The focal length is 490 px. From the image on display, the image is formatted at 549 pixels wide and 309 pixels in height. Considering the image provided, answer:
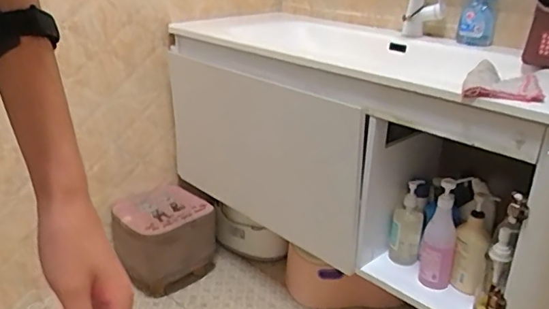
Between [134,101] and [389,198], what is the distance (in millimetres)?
841

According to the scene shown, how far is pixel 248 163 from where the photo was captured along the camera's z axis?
4.502ft

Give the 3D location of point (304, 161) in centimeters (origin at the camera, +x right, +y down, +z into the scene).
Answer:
(7.7, 1.8, 125.1)

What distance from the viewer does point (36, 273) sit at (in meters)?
1.520

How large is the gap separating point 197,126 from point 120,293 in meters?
1.195

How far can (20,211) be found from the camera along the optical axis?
1449 millimetres

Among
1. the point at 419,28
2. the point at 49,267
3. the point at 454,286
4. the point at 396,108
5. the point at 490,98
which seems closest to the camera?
the point at 49,267

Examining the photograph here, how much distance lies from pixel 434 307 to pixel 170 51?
1077 millimetres

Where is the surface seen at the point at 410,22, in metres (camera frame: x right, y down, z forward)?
(0.399, -0.389, 1.444)

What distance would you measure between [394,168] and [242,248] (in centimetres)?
76.0

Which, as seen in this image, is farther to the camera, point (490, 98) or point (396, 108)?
point (396, 108)

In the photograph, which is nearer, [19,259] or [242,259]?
[19,259]

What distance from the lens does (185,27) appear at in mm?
1516

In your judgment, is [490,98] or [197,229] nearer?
[490,98]

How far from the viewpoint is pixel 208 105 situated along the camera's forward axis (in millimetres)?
1468

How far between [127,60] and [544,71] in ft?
3.794

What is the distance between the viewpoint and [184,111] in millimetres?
1574

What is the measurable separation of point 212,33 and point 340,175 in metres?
0.635

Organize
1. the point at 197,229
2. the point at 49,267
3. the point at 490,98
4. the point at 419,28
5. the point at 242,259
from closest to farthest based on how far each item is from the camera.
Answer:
the point at 49,267
the point at 490,98
the point at 419,28
the point at 197,229
the point at 242,259

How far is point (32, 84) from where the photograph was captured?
37.0cm

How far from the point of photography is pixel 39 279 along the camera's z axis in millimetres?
1517

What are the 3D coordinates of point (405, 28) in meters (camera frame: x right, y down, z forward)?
(0.383, -0.370, 1.439)

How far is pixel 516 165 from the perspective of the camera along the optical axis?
87.5 centimetres
